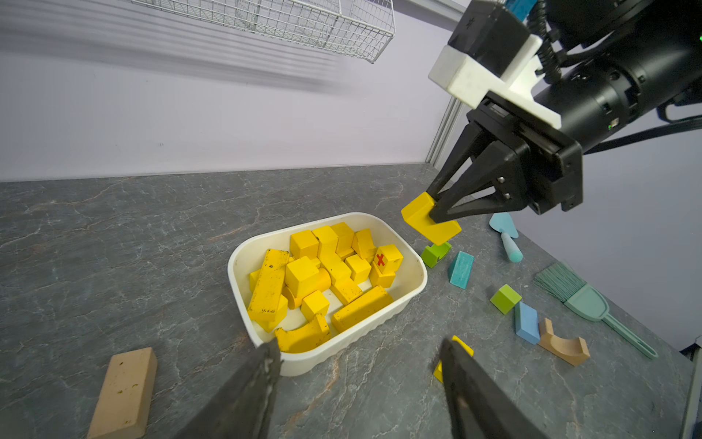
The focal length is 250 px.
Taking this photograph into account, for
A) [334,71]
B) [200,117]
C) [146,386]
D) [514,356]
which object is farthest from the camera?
[334,71]

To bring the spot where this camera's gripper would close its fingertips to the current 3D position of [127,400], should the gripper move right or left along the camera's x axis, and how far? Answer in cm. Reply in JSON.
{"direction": "left", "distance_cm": 18.7}

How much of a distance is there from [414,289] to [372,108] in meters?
0.511

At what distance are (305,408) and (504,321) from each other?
333 millimetres

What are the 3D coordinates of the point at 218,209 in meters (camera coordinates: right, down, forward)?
(-0.243, -0.012, 0.442)

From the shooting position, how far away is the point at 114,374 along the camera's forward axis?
21.2 centimetres

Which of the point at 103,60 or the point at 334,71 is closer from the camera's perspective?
the point at 103,60

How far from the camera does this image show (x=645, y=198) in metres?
0.482

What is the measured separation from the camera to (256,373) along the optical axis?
77 millimetres

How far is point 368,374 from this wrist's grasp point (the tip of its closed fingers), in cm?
23.3

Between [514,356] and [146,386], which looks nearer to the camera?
[146,386]

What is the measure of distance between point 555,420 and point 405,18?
0.757 metres

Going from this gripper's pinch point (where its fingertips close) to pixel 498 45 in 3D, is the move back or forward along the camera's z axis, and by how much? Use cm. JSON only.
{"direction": "forward", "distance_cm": 4.2}

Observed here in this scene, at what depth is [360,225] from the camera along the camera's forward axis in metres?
0.418

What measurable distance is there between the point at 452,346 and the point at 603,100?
0.612ft

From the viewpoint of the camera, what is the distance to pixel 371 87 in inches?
25.75

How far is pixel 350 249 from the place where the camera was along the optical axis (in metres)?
0.396

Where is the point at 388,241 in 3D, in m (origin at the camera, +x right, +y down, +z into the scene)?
(0.056, 0.039, 0.404)

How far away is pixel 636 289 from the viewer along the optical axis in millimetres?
496

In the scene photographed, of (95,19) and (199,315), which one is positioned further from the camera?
(95,19)

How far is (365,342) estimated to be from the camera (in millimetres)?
320

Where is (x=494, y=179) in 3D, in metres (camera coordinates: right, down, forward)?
(0.104, -0.026, 0.183)

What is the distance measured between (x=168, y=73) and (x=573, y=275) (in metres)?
0.880

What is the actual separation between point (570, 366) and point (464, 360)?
17.21 inches

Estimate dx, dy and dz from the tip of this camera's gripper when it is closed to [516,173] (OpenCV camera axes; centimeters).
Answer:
(11.3, -7.8, 7.7)

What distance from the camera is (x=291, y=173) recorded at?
595 millimetres

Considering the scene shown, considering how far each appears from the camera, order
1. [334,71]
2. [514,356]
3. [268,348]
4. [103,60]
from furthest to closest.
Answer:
[334,71] > [103,60] > [514,356] > [268,348]
